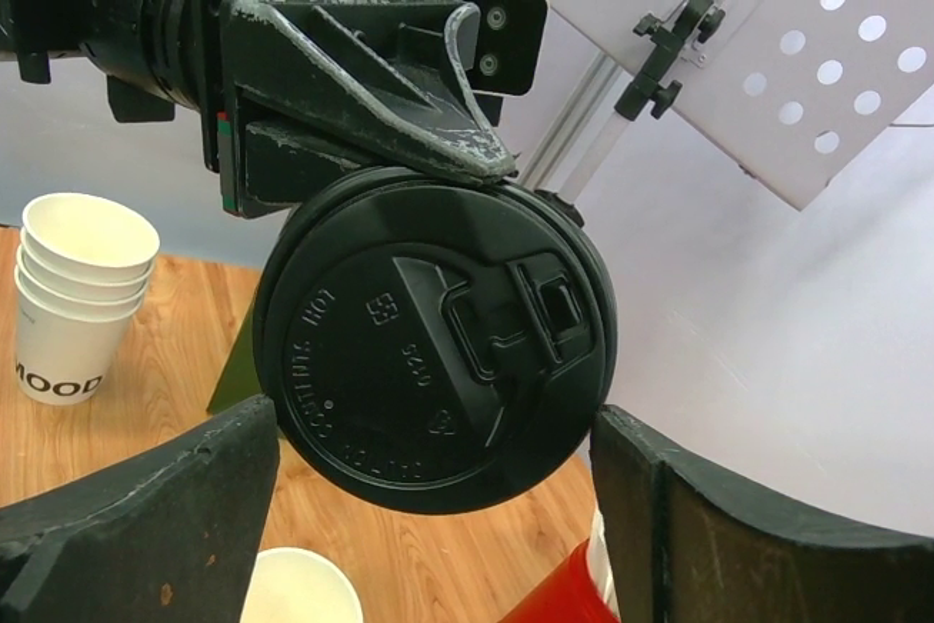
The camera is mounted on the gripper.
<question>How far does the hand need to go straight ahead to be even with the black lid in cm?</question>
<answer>1.1 centimeters</answer>
